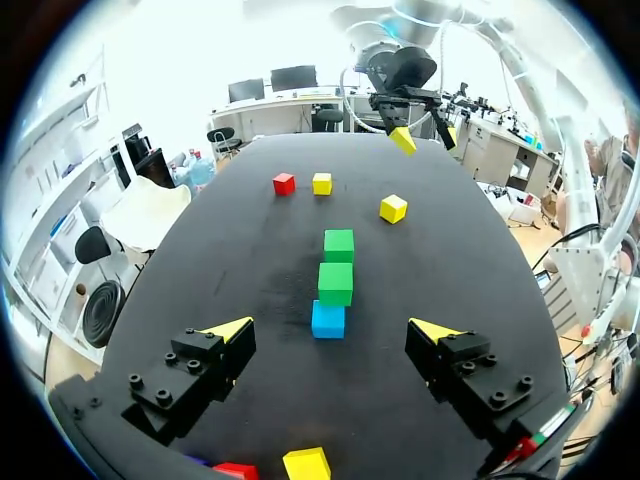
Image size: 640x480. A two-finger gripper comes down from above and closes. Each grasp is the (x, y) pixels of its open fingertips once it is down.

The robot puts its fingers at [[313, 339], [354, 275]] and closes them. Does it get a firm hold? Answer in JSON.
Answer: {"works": true}

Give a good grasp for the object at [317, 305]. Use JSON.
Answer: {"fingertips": [[297, 324], [358, 278]]}

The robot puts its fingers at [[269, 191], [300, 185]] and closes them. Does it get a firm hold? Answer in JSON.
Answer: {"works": true}

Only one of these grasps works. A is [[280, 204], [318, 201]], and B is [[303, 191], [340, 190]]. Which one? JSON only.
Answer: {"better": "B", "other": "misses"}

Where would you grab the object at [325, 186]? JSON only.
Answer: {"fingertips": [[309, 187], [337, 190]]}

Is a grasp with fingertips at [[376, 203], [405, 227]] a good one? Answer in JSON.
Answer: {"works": true}

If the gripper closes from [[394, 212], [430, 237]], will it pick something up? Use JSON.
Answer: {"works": false, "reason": "finger_hits_object"}

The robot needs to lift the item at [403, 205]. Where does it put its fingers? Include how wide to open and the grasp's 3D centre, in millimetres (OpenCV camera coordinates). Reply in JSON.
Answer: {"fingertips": [[379, 207], [402, 222]], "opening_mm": 51, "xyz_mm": [98, -48, 330]}

